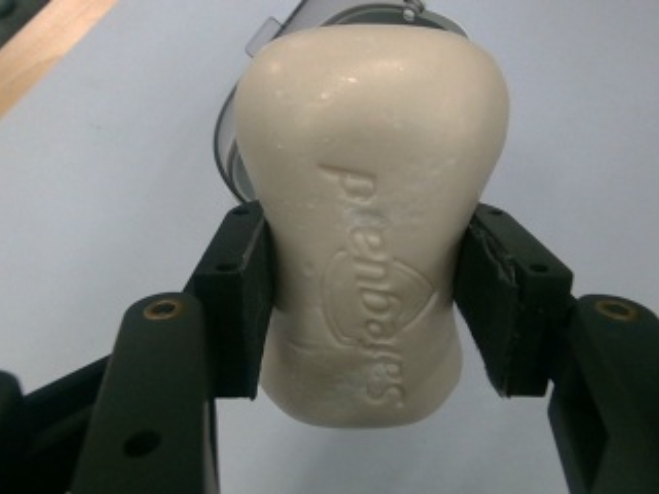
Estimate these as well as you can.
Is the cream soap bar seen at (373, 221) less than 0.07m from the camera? no
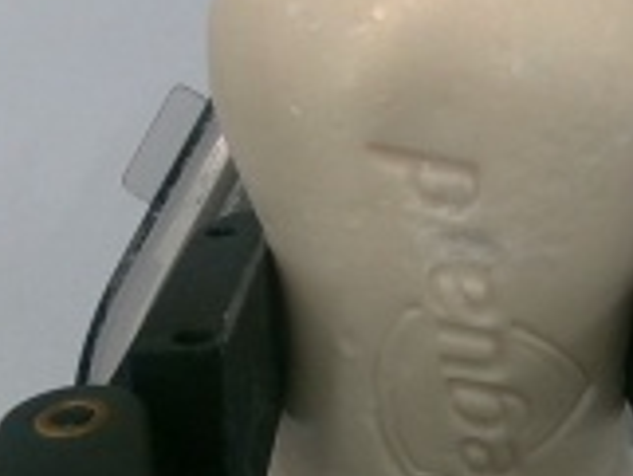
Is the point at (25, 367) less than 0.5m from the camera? yes
